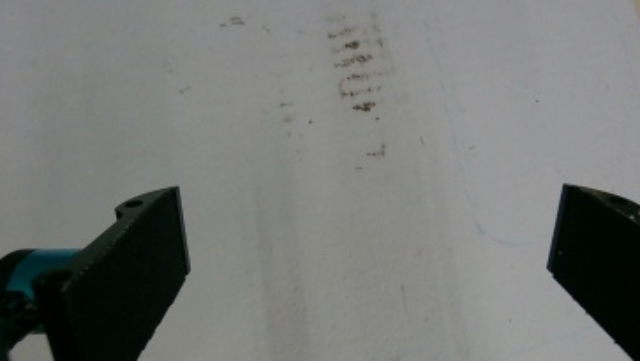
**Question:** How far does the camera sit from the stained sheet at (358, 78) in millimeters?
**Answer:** 266 mm.

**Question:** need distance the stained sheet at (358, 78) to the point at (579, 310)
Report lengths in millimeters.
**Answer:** 233 mm.

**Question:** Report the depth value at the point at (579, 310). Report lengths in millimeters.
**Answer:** 276 mm.

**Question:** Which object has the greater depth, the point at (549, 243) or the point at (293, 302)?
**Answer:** The point at (549, 243).

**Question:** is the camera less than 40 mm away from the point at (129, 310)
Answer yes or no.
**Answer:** No.

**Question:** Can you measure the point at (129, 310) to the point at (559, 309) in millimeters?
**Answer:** 297 mm.

